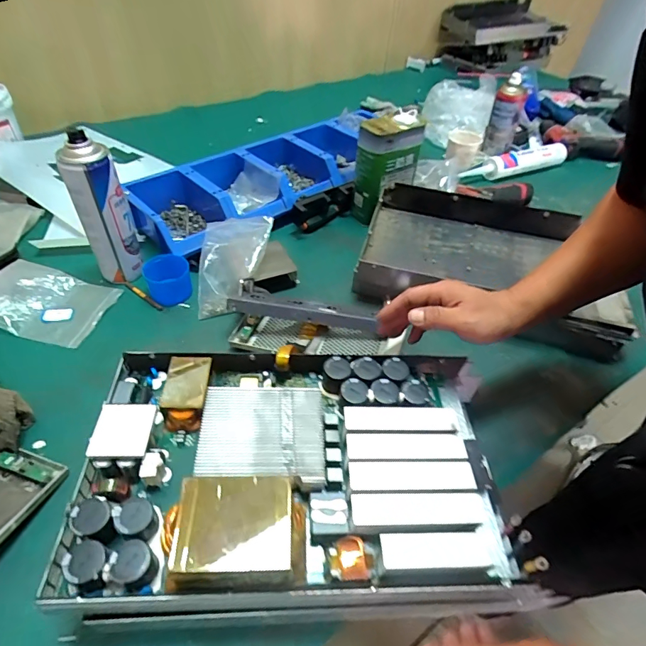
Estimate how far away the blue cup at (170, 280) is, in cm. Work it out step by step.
Edge pixels: (167, 254), (167, 307)
Physical size ≈ 7.9 cm
Size in pixels = 307 - 254 = 53 px
Focal length ≈ 420 px
Depth = focal length · physical size / size in pixels = 420 · 7.9 / 53 = 62.6 cm
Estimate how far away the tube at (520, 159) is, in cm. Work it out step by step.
Edge pixels: (459, 176), (567, 150)
Physical size ≈ 26.1 cm
Size in pixels = √((567 - 459)² + (176 - 150)²) = 111 px
Depth = focal length · physical size / size in pixels = 420 · 26.1 / 111 = 98.8 cm
